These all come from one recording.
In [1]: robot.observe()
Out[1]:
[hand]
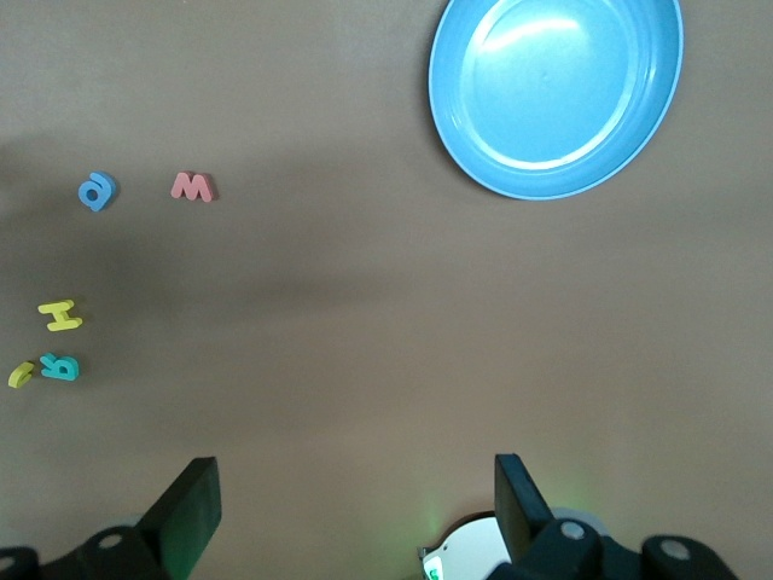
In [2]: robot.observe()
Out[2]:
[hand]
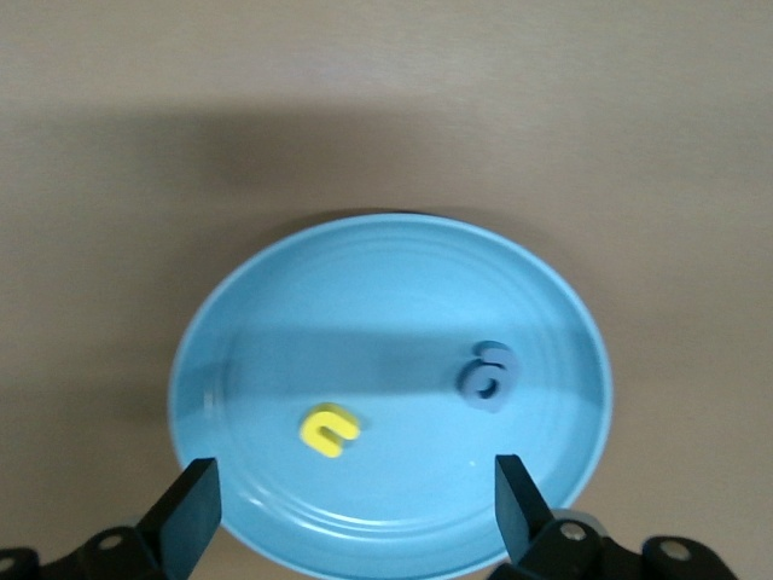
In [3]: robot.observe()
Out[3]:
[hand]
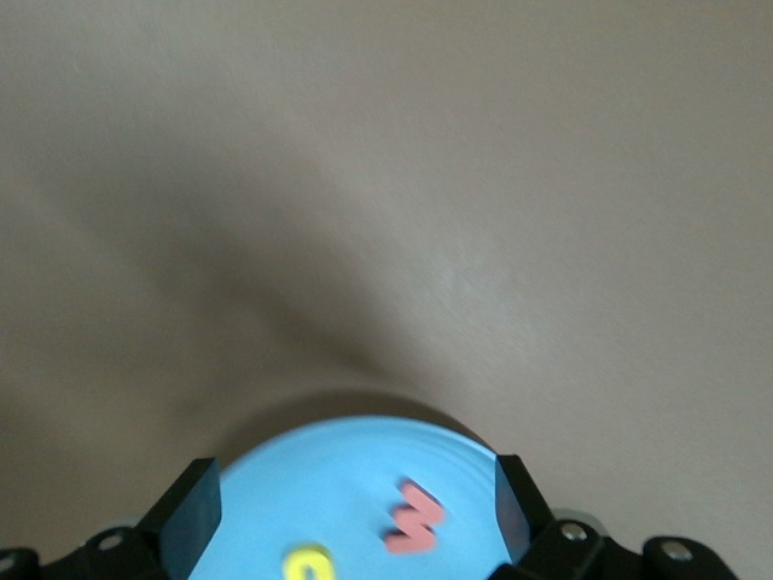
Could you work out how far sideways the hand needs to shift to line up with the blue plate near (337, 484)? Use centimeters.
left by 1.4
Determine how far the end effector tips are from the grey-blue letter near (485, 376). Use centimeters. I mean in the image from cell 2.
8.3
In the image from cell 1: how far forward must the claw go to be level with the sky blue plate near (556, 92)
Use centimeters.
24.2
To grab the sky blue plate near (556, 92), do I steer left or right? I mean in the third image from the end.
right
